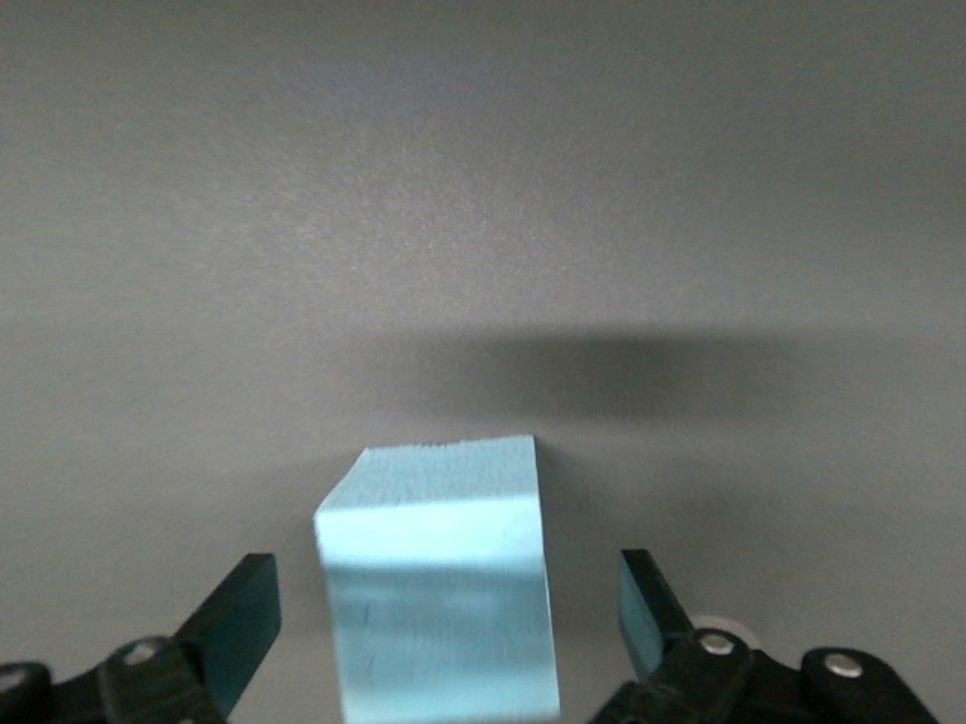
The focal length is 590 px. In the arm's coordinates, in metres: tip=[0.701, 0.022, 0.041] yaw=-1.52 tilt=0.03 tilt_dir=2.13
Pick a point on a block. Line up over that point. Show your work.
Block: at (438, 598)
Going straight down, the gripper lands at: (451, 589)
Offset right in the picture ~ -0.001 m
Offset up in the picture ~ 0.007 m
Picture right, in the arm's axes = (cos(yaw), sin(yaw)) = (cos(-1.52), sin(-1.52)) = (0.051, -0.999)
Picture up, in the arm's axes = (-sin(yaw), cos(yaw)) = (0.999, 0.051)
Move = offset right * picture right + offset up * picture up = -0.001 * (0.051, -0.999) + 0.007 * (0.999, 0.051) = (0.007, 0.001) m
New position = tip + move = (0.701, 0.022) + (0.007, 0.001) = (0.708, 0.023) m
Distance to move = sqrt(0.007**2 + 0.001**2) = 0.007 m
Lined up to begin with (within 0.02 m)? 0.007 < 0.02, so yes
